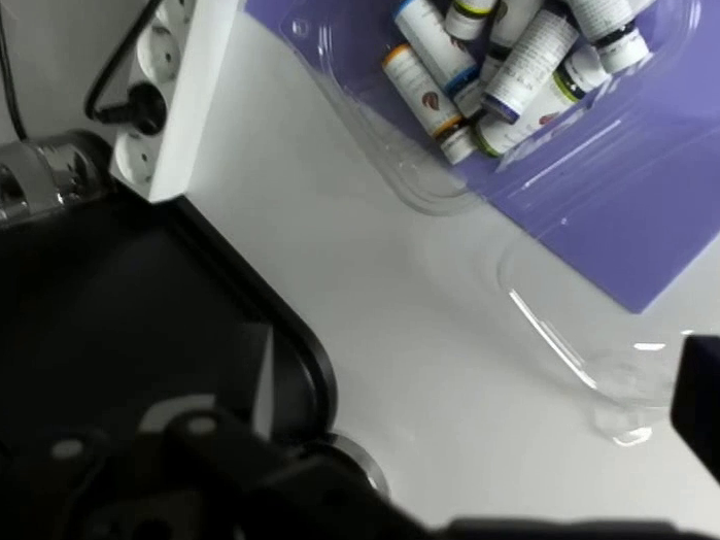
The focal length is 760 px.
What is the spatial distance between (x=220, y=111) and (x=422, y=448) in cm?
29.1

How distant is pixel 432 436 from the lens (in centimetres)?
55.2

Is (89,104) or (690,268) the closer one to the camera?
(690,268)

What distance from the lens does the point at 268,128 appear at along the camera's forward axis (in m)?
0.540

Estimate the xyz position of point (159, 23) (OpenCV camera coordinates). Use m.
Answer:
(-0.140, -0.172, 0.522)

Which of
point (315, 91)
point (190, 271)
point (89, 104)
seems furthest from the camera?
point (190, 271)

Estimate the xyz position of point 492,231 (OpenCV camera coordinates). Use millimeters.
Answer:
(83, -24, 476)

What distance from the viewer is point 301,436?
1.910 feet

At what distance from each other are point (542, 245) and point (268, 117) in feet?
0.696

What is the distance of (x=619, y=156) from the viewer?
424 mm

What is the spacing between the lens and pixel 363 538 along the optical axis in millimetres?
85

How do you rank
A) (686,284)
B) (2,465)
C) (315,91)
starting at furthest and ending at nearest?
(315,91) → (686,284) → (2,465)

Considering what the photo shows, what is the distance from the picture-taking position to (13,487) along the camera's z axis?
9.8 cm

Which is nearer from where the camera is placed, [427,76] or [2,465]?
[2,465]

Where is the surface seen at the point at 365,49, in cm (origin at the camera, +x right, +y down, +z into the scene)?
(0.3, -14.0, 48.1)

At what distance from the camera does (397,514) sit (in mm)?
90

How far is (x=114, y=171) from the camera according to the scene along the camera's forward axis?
577 mm

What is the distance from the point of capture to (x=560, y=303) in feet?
1.542

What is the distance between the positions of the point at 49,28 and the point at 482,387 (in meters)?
0.462

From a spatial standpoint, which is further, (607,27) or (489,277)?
(489,277)

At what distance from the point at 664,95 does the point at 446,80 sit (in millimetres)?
116

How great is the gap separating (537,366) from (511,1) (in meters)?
0.226

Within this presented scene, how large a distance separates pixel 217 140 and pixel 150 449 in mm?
477
